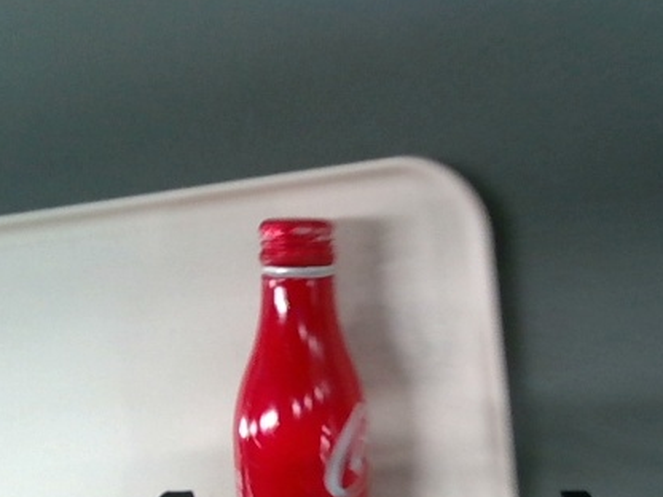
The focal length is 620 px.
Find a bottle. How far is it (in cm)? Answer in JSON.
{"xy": [298, 437], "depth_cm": 22.6}
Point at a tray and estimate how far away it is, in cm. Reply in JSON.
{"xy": [69, 371], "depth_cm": 30.5}
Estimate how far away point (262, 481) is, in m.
0.228
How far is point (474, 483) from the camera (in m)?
0.263
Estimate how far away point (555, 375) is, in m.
0.257
